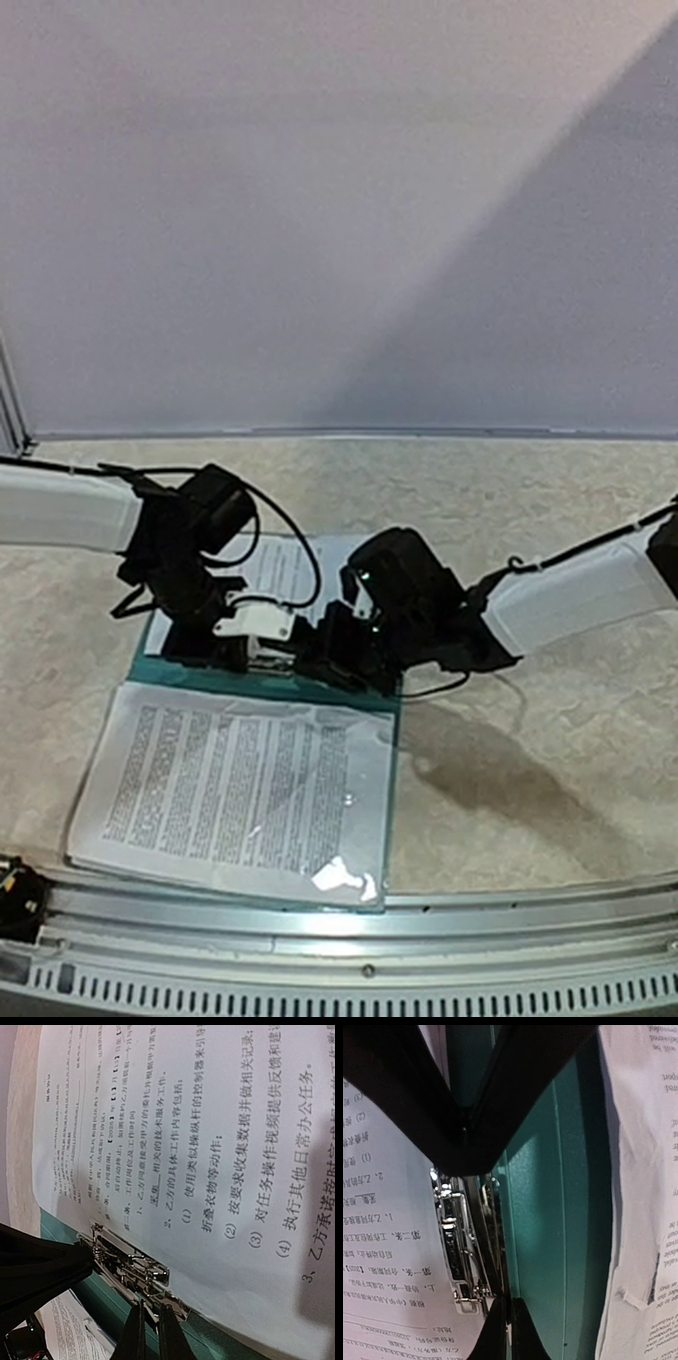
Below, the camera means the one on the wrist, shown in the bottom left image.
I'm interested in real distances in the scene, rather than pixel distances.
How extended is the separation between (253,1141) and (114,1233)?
0.278 ft

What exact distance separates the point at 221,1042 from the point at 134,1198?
0.239 feet

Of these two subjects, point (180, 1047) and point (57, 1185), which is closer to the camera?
point (180, 1047)

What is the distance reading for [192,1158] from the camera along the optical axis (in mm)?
82

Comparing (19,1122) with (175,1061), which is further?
(19,1122)

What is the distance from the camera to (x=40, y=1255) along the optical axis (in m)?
0.122

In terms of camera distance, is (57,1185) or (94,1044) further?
(57,1185)

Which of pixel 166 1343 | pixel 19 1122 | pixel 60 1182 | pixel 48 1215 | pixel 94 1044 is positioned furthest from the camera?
pixel 19 1122

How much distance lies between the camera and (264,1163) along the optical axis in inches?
2.58

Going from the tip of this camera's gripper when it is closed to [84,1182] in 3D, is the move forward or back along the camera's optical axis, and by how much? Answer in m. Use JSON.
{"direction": "forward", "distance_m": 0.048}

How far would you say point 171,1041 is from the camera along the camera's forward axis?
8.1cm

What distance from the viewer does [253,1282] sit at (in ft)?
0.237

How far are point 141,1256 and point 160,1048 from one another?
9.2cm

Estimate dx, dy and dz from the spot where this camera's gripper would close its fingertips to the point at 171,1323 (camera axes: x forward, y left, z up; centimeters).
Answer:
(-1.9, -0.6, 0.6)

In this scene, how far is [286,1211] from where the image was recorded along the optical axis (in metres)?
0.063

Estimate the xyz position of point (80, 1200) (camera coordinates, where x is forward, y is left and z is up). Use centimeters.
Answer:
(14.7, 5.7, -0.5)

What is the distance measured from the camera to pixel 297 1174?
5.9 cm

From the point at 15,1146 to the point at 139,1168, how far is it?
0.342 metres

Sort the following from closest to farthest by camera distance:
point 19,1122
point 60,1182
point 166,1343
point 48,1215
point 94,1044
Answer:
point 166,1343
point 94,1044
point 60,1182
point 48,1215
point 19,1122

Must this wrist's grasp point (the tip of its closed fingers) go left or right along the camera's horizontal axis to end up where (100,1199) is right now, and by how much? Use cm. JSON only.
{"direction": "left", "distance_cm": 3.3}

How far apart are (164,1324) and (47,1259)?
0.087 meters

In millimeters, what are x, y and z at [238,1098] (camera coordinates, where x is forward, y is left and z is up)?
(68, -23, 29)

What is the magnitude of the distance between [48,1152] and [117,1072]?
4.55 inches

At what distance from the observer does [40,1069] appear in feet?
0.626

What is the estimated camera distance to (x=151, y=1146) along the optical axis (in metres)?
0.093

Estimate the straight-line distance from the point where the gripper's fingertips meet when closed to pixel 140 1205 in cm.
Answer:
4.8

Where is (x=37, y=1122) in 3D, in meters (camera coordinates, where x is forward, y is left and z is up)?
(0.204, 0.129, 0.071)
